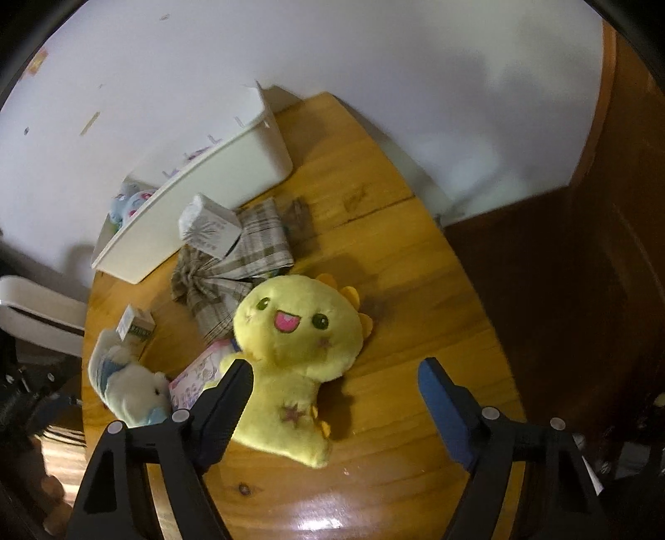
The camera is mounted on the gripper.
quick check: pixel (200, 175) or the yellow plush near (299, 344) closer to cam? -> the yellow plush near (299, 344)
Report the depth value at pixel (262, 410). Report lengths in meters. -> 0.133m
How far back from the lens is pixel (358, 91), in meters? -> 0.374m
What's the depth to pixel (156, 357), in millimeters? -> 227mm
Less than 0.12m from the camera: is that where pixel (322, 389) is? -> no
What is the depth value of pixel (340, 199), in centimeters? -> 22.1cm
